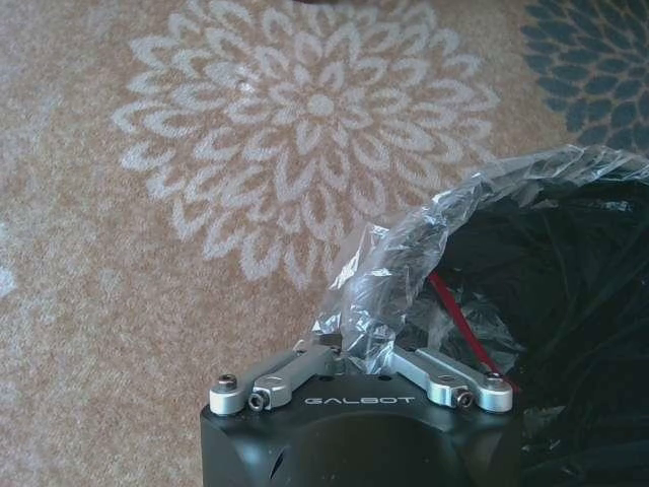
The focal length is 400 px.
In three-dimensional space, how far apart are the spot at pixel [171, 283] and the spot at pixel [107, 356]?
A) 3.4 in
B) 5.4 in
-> A
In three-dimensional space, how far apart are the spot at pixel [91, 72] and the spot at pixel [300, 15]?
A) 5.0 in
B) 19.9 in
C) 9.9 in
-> C
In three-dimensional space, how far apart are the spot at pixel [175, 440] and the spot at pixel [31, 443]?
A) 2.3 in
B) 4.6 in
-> B
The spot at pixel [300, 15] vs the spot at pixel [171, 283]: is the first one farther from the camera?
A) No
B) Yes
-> B
